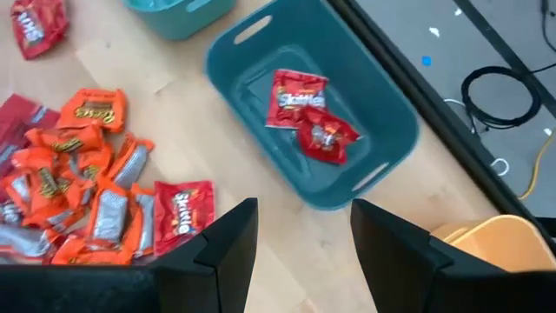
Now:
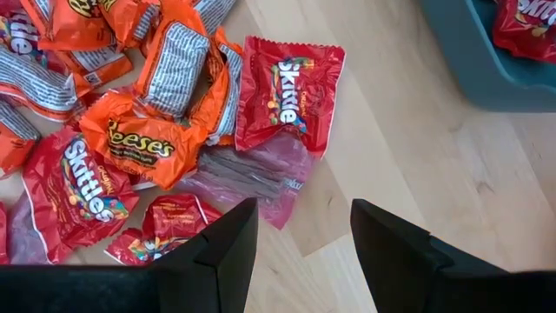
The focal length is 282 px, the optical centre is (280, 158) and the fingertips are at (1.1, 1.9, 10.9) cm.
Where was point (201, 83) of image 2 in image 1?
[128, 219]
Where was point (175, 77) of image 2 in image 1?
[110, 221]
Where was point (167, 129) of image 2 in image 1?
[107, 255]
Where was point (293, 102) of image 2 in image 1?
[187, 219]
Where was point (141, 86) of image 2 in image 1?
[89, 231]
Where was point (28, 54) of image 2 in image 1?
[15, 221]
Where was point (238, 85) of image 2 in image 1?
[152, 214]
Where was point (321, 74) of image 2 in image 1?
[202, 197]
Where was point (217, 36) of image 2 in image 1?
[133, 190]
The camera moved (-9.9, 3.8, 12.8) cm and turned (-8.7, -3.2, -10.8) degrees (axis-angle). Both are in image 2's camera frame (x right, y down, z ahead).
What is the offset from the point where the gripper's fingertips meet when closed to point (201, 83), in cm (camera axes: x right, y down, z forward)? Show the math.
Match in image 1: (128, 219)
Lens distortion: small
Without the rotation = (128, 219) rotated by (8.7, 3.2, 10.8) degrees = (145, 148)
Parallax in y = 148 - 83 = 65 px
Pixels from centre = 148 - 158 = -10 px
Depth = (focal length · move down - pixels from centre · move ahead) / parallax = (282 · 3.8 - (-10) · 12.8) / 65 = (1071.6 - (-128)) / 65 = 1199.6 / 65 = 18.5 cm
Right of the camera = (x - centre x) · depth / focal length = (201 - 280) · 18.5 / 282 = -5.2 cm
Down from the camera = (y - centre y) · depth / focal length = (83 - 158) · 18.5 / 282 = -4.9 cm
Offset = (right, down, depth) - fingertips = (-5.2, -4.9, 18.5) - (1.1, 1.9, 10.9) = (-6.3, -6.8, 7.6) cm
If I closed now, would that point be between the fingertips? no
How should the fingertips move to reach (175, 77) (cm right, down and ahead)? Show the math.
Match in image 1: (110, 221)
Lens distortion: small
Without the rotation = (110, 221) rotated by (8.7, 3.2, 10.8) degrees = (128, 146)
Parallax in y = 146 - 77 = 69 px
Pixels from centre = 146 - 158 = -12 px
Depth = (focal length · move down - pixels from centre · move ahead) / parallax = (282 · 3.8 - (-12) · 12.8) / 69 = (1071.6 - (-153.6)) / 69 = 1225.2 / 69 = 17.8 cm
Right of the camera = (x - centre x) · depth / focal length = (175 - 280) · 17.8 / 282 = -6.6 cm
Down from the camera = (y - centre y) · depth / focal length = (77 - 158) · 17.8 / 282 = -5.1 cm
Offset = (right, down, depth) - fingertips = (-6.6, -5.1, 17.8) - (1.1, 1.9, 10.9) = (-7.7, -7.0, 6.9) cm
If I closed now, would that point be between the fingertips? no
